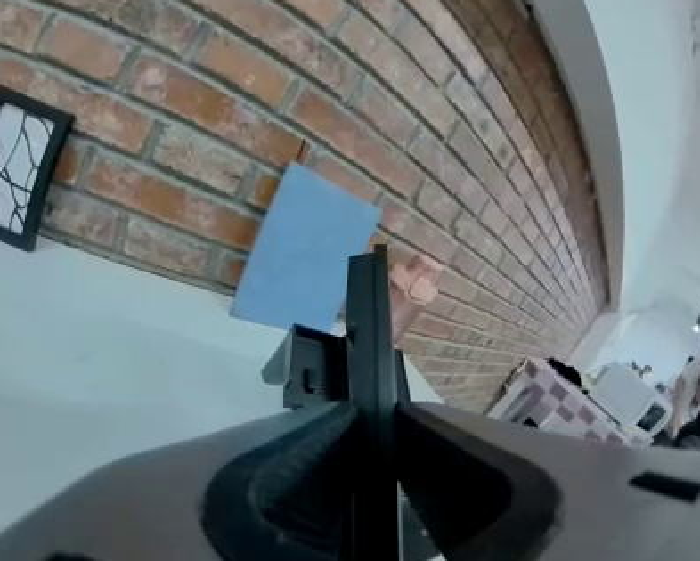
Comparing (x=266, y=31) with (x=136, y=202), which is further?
(x=136, y=202)

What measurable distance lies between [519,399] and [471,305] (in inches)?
41.69

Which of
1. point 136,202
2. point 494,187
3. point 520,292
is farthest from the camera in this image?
point 520,292

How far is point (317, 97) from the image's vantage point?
29.2 centimetres

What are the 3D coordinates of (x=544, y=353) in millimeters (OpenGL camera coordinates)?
(1126, -444, -1322)

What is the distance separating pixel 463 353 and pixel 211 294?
2.433 ft

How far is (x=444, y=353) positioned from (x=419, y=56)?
2.347 feet

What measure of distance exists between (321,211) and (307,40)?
0.216 meters

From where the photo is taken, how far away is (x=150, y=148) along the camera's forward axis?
9.70 inches

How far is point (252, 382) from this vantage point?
290 millimetres

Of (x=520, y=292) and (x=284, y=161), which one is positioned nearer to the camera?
(x=284, y=161)

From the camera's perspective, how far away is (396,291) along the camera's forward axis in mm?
414

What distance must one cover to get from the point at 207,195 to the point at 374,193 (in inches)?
9.24

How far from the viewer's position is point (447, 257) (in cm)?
54.0

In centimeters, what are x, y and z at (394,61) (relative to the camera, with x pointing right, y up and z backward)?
(5.7, 30.0, -29.8)

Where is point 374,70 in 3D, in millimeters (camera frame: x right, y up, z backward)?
(29, 279, -297)

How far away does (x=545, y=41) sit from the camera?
33.9 cm

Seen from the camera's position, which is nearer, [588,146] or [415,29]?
[415,29]

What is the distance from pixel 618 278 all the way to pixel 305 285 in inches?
68.82

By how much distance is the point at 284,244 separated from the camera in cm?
34.3

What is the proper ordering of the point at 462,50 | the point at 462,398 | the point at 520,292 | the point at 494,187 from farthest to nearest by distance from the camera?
the point at 462,398
the point at 520,292
the point at 494,187
the point at 462,50

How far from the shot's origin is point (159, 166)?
260 mm

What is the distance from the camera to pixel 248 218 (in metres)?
0.337
